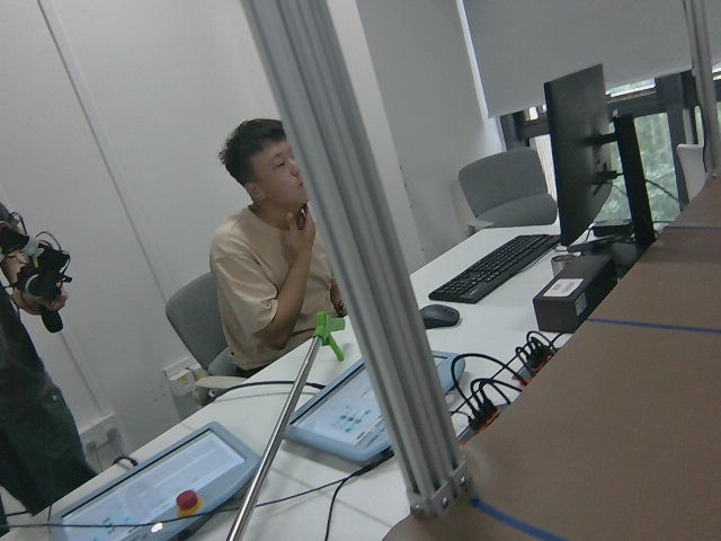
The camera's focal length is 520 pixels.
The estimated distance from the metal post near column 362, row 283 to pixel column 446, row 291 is 0.9 m.
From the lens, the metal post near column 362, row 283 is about 0.4 m away.
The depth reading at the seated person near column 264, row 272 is 1.4 m.
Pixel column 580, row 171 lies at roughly 1.1 m from the camera.
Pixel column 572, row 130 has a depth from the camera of 1.0 m.
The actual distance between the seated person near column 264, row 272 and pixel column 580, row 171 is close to 0.8 m.
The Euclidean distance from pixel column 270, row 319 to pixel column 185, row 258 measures 1.1 m.
